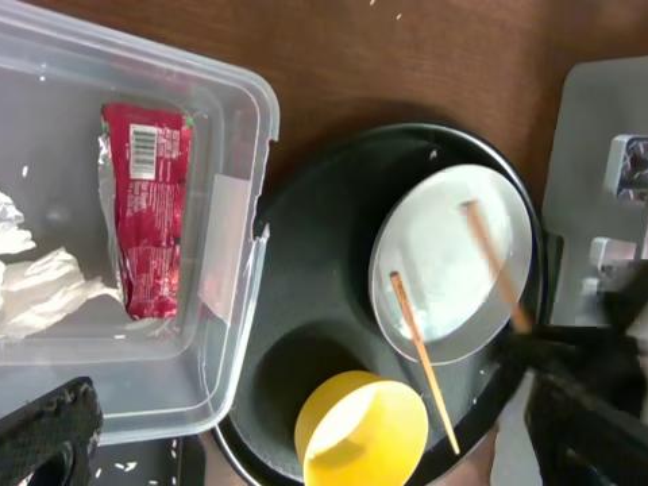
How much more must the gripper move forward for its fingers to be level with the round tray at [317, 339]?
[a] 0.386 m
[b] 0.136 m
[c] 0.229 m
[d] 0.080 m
c
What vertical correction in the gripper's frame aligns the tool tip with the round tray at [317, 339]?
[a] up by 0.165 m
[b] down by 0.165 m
b
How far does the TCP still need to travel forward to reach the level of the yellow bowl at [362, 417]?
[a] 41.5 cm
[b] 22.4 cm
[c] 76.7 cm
b
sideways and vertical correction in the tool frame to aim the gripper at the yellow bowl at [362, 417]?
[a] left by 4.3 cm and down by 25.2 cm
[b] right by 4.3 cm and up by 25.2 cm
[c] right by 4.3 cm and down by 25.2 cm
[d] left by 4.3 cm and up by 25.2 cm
c
